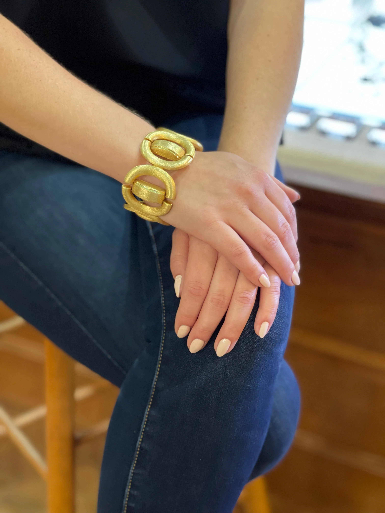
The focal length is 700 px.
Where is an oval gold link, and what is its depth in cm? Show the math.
Location: (141, 205)
Edge pixels: (139, 165), (158, 221)
Size in the image = √((158 − 139)² + (221 − 165)²) = 59 px
Actual size ≈ 5.6 cm
Distance from the camera = focal length × actual size / size in the image = 700 × 5.6 / 59 = 66.4 cm
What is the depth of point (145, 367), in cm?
66.8
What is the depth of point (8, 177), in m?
0.757
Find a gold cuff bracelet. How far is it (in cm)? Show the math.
Location: (160, 160)
Edge pixels: (137, 214), (177, 133)
Size in the image = √((177 − 137)² + (214 − 133)²) = 90 px
Actual size ≈ 8.5 cm
Distance from the camera = focal length × actual size / size in the image = 700 × 8.5 / 90 = 66.1 cm
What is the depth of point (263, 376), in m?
0.644
